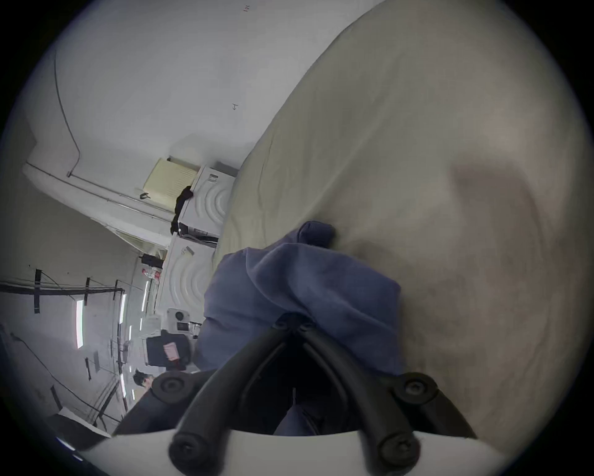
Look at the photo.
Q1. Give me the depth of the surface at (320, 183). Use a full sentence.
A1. The surface at (320, 183) appears at a camera distance of 6.6 inches.

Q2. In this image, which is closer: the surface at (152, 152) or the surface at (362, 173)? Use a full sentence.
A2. Weighing the surface at (152, 152) against the surface at (362, 173) for camera distance, the nearer is the surface at (362, 173).

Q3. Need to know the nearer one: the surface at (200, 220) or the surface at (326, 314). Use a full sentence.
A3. Of the two, the surface at (200, 220) and the surface at (326, 314), the one nearest the camera is the surface at (326, 314).

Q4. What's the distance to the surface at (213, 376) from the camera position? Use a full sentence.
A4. The distance from the camera to the surface at (213, 376) comes out to 1.9 inches.

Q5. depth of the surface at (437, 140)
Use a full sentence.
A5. Seen from the camera, the surface at (437, 140) lies at a depth of 2.7 inches.

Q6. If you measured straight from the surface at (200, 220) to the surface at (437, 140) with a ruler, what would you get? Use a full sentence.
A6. The distance of the surface at (200, 220) from the surface at (437, 140) is about 54.2 inches.

